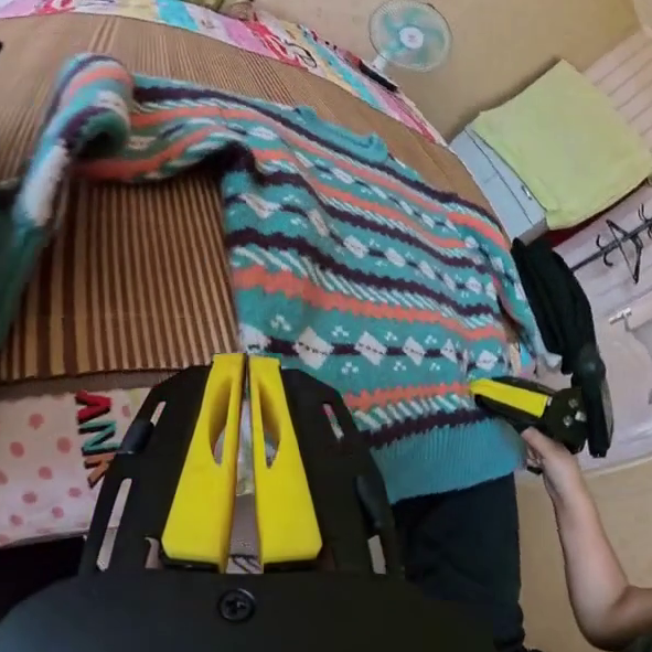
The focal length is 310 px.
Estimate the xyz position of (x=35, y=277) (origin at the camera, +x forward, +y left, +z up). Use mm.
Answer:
(180, 232, 49)

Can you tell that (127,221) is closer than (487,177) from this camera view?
Yes

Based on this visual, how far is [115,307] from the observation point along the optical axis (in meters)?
0.217

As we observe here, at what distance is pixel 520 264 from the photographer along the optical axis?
0.906 meters

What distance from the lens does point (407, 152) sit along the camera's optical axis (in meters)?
0.867

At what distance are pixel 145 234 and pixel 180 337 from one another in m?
0.113

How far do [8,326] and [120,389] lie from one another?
0.104m

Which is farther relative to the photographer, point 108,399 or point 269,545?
point 108,399

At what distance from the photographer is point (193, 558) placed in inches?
1.97

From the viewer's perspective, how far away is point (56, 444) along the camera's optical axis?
0.153 m

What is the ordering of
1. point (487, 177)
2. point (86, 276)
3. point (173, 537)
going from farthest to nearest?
point (487, 177) > point (86, 276) > point (173, 537)

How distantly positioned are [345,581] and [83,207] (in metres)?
0.341

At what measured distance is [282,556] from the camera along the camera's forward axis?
5.5cm

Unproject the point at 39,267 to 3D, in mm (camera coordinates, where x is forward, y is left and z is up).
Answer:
(184, 233, 58)

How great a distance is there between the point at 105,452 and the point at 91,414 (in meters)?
0.032

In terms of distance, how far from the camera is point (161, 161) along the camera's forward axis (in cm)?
28.2

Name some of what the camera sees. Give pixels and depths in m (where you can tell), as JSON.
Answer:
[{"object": "striped mat", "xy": [147, 287], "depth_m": 0.242}, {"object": "teal sweater", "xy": [356, 265]}]

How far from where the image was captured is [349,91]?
896mm
